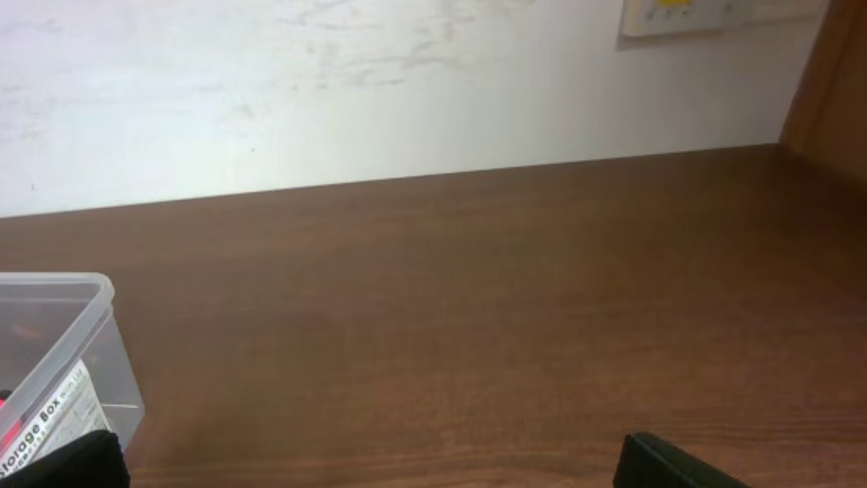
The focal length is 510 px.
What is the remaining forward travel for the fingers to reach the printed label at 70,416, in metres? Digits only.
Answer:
0.124
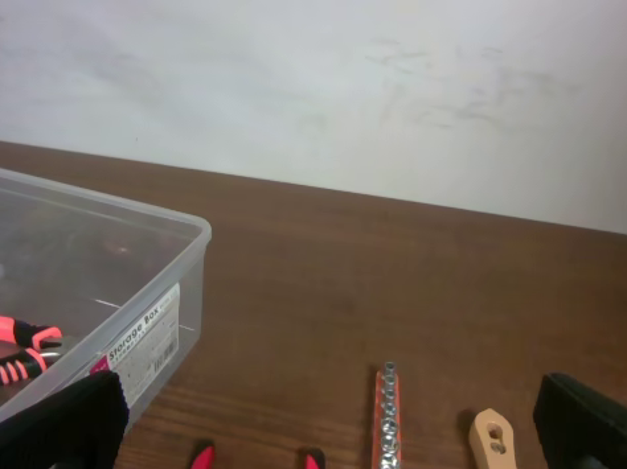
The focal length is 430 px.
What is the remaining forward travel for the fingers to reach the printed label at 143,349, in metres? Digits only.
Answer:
0.123
